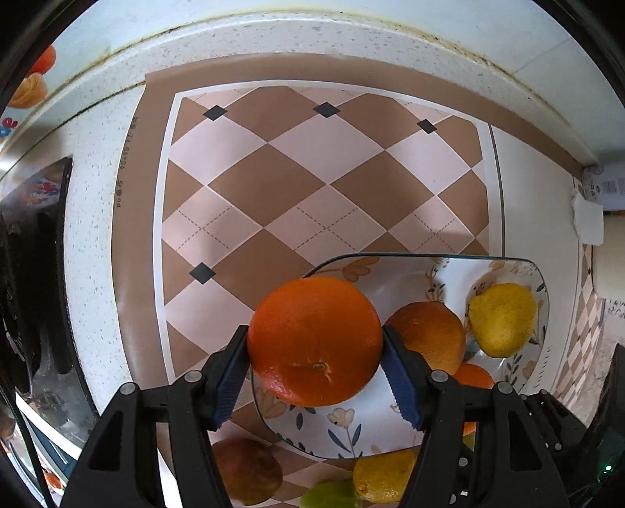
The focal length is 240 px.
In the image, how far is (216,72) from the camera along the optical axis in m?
0.137

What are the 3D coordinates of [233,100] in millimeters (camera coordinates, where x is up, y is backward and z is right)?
(124, -142, -61)

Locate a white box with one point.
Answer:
(586, 223)

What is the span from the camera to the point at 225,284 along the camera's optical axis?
153 mm

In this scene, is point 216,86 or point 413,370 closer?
point 413,370

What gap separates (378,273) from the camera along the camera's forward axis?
0.459 ft

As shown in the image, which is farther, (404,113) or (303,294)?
(404,113)

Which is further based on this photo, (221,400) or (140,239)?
(140,239)

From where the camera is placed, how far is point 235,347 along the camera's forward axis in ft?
0.313

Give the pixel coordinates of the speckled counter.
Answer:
(90, 235)

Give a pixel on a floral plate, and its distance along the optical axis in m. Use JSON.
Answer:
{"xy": [391, 426], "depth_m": 0.159}

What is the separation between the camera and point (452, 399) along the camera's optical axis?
6.0 cm

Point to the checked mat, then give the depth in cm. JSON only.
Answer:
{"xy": [274, 176], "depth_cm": 15.0}

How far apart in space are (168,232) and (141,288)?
5.0 cm

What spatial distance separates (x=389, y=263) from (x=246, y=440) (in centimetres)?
17.6

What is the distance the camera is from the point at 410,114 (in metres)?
0.154

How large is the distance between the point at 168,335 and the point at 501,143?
34.8 cm

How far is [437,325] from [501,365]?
15.6 centimetres

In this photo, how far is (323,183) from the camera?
15.3 centimetres

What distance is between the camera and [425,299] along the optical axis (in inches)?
6.14

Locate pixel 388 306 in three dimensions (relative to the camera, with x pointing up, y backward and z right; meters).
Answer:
(-0.028, -0.154, 0.050)
